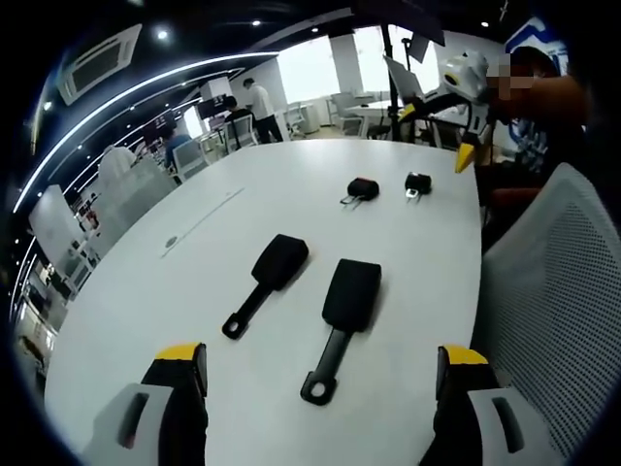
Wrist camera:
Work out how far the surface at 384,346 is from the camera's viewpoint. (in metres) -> 0.178 m
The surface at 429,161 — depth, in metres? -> 0.455 m
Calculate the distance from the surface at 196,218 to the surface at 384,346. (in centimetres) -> 50.6 cm
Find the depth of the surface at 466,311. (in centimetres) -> 17.8 cm
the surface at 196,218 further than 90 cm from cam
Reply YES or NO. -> NO
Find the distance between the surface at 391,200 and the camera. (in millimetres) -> 348 mm
